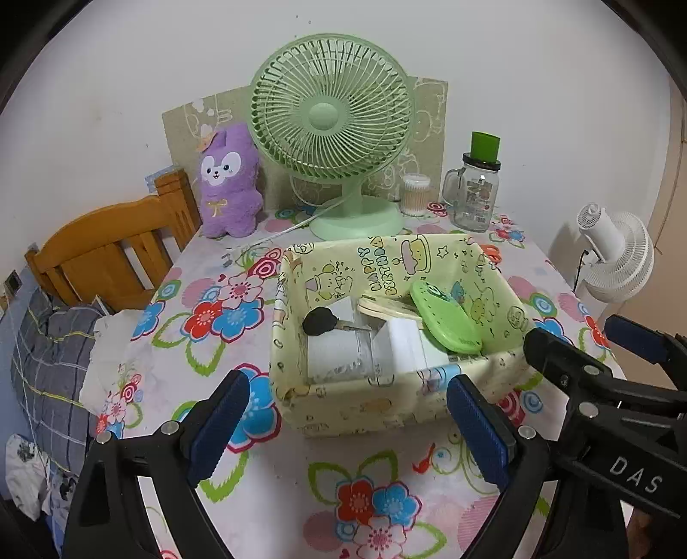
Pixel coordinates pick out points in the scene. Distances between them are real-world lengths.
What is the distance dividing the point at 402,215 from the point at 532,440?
1.575ft

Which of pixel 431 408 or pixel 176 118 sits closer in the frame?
pixel 431 408

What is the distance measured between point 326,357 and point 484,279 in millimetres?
164

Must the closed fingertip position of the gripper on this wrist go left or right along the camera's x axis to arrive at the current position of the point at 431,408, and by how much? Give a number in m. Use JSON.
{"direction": "right", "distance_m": 0.064}

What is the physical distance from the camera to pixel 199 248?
454 mm

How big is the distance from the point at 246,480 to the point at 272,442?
4.5 cm

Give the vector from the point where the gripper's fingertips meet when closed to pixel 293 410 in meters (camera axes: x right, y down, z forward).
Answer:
(-0.033, 0.032, 0.020)

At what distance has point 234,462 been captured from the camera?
19.1 centimetres

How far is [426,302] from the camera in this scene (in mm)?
228

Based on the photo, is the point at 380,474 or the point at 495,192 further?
the point at 495,192

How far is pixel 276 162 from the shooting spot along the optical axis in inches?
12.89

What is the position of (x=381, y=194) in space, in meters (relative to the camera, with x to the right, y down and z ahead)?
(0.076, -0.233, 0.545)

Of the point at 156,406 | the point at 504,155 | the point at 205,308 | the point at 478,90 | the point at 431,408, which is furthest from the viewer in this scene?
the point at 504,155

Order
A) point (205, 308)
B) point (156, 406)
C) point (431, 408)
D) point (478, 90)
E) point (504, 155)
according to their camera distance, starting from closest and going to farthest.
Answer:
point (431, 408) < point (156, 406) < point (205, 308) < point (478, 90) < point (504, 155)

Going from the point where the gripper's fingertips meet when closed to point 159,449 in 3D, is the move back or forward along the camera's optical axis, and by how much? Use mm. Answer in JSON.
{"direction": "back", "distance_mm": 73}

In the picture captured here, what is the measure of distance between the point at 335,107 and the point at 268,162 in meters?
0.28

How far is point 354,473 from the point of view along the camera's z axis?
0.19 meters

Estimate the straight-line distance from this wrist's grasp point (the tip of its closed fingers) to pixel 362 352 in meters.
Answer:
0.08

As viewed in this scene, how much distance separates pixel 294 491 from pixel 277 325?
5.56 inches

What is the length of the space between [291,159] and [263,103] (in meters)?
0.09

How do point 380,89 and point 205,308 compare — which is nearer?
point 380,89

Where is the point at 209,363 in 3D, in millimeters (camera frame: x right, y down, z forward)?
(-158, 72, 270)

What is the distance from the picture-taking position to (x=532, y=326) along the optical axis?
0.17 metres

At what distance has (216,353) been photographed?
0.28 metres

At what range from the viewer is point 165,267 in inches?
23.26

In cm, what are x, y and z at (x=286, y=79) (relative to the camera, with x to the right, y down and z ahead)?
(-7.1, -26.0, 22.4)

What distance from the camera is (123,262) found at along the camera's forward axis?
0.56m
